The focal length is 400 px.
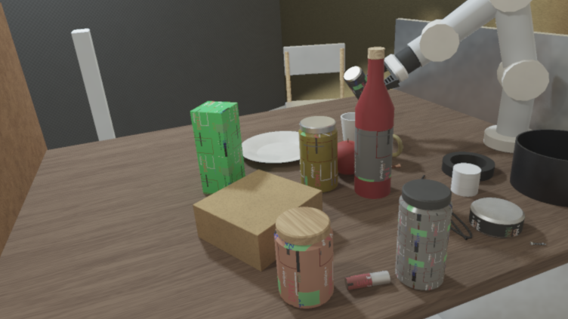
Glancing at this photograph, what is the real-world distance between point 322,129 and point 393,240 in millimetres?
252

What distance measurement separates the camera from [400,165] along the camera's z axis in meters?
0.970

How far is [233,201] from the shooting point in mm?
720

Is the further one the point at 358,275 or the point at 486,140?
the point at 486,140

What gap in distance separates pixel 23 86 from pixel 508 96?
1.258 metres

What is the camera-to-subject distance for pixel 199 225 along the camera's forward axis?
0.729 metres

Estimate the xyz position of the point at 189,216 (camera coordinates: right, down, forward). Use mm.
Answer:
(-193, 117, 815)

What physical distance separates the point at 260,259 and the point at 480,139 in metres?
0.745

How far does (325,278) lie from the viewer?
0.558 meters

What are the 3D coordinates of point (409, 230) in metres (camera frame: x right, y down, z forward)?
(0.173, 0.098, 0.558)

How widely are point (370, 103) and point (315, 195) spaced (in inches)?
8.10

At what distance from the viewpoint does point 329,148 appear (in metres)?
0.825

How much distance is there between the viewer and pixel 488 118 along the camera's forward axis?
1.194 metres

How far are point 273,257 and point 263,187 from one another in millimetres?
146

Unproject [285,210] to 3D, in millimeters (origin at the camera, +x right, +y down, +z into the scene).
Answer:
(2, 86, 684)

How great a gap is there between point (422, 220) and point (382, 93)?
0.301m

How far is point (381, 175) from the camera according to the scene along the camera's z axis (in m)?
0.815

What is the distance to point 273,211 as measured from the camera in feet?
2.237

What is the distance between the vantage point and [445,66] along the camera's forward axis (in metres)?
1.310
